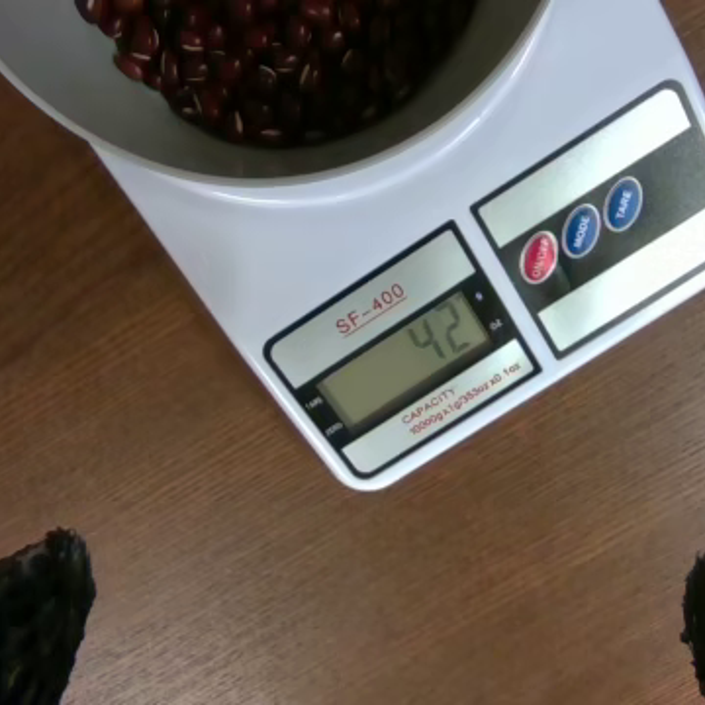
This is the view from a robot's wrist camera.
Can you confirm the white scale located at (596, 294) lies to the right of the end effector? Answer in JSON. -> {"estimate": true}
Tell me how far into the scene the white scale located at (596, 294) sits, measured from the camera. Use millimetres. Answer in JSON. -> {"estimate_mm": 195}
